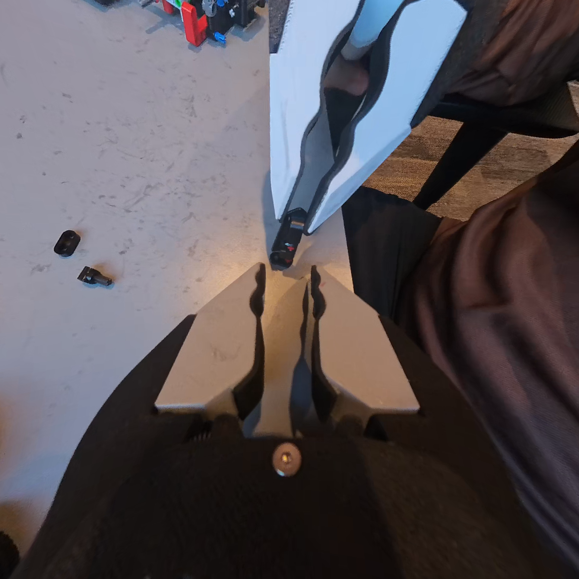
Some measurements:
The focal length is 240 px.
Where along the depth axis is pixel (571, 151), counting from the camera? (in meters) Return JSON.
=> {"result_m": 0.214}
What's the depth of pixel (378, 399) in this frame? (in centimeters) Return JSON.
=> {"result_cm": 6.5}
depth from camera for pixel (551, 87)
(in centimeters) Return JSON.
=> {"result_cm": 23.5}
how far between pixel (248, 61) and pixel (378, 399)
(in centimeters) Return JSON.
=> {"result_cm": 27.2}
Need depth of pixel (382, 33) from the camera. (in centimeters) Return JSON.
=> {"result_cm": 10.0}
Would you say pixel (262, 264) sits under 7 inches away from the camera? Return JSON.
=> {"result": true}
